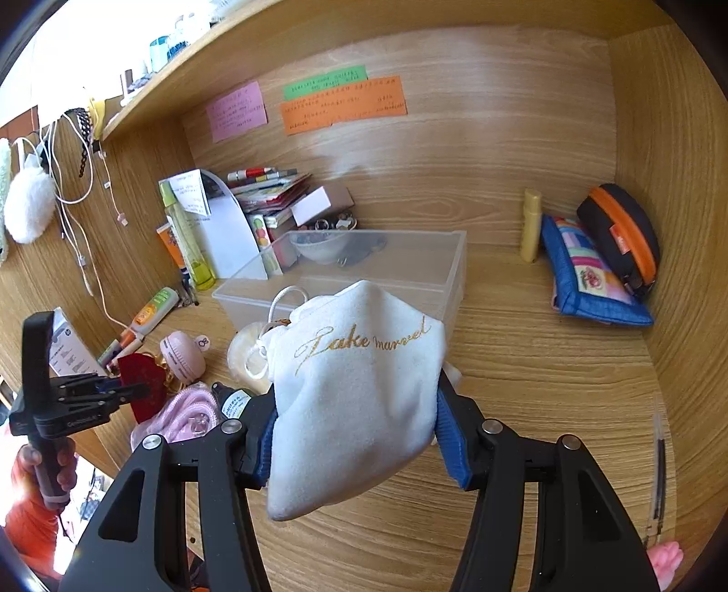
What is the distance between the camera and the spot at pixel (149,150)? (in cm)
37.5 cm
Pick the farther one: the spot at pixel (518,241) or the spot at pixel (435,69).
the spot at pixel (518,241)
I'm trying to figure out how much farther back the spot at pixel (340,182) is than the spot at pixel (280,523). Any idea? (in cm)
27.8 cm
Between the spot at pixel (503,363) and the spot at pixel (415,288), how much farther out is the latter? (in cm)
11.2 cm
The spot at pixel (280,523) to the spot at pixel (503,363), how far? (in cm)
23.4 cm
